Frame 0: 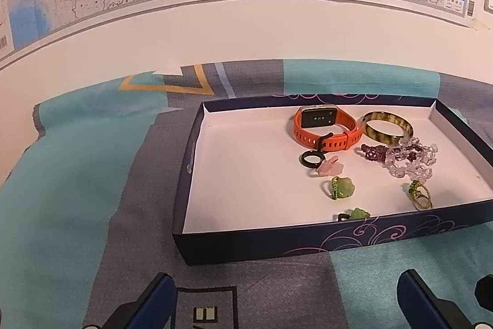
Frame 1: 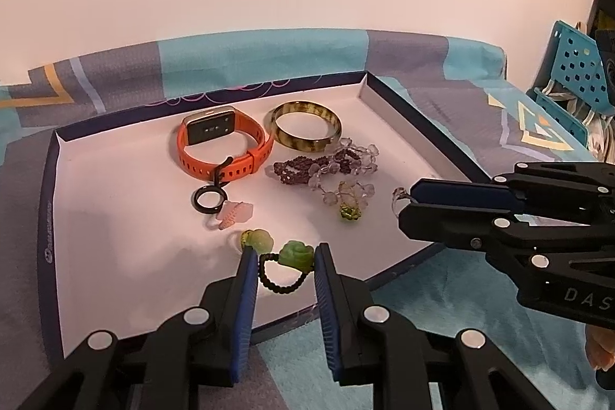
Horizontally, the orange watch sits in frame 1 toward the left.
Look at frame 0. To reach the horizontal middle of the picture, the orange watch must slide left.
